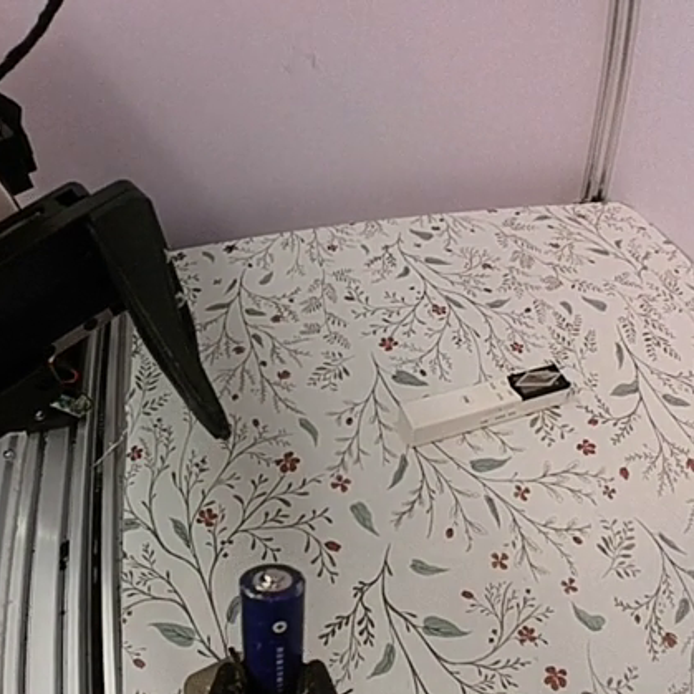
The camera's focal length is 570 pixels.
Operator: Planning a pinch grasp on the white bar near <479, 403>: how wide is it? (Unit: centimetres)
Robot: Best guess: 3.4 cm.
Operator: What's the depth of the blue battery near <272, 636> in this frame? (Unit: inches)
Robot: Its depth is about 3.2 in.
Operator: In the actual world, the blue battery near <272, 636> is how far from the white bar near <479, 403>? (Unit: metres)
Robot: I'd say 0.389 m.
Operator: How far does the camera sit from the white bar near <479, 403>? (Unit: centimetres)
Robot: Maybe 43.0 cm.
